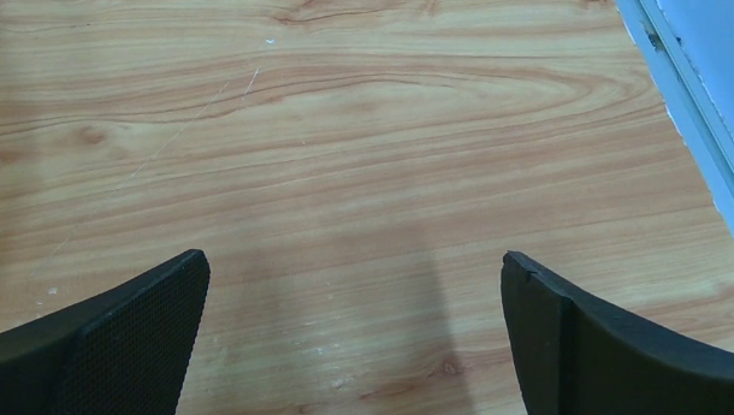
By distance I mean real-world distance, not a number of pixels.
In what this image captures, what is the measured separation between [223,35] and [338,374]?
14.9cm

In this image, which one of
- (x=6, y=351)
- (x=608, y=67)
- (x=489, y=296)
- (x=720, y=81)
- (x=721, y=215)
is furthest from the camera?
(x=720, y=81)

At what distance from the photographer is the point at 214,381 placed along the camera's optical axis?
172 millimetres

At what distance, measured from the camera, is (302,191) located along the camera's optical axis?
0.666ft

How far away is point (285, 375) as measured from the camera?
0.579 ft

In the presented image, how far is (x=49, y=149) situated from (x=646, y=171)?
251mm

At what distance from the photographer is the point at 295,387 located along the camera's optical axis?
176 mm

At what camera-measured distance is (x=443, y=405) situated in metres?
0.182

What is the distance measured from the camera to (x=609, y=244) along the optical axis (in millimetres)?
217

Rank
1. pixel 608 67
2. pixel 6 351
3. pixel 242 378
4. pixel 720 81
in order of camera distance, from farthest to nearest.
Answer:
pixel 720 81, pixel 608 67, pixel 242 378, pixel 6 351

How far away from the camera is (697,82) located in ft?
1.048

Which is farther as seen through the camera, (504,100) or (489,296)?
(504,100)

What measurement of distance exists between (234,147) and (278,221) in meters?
0.036

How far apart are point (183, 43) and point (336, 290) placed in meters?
0.123

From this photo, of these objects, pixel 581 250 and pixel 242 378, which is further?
pixel 581 250

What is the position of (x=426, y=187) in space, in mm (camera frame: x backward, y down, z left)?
(-213, -9, -25)

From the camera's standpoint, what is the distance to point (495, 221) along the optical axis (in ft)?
0.697

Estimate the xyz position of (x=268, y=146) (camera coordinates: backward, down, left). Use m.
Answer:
(-0.208, -0.025, 0.039)

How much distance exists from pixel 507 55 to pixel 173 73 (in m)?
0.152

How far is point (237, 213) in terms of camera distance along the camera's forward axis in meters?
0.195

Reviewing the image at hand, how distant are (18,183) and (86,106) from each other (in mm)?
38

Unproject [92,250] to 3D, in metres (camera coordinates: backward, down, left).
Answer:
(-0.181, 0.015, 0.096)

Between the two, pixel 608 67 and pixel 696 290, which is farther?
pixel 608 67
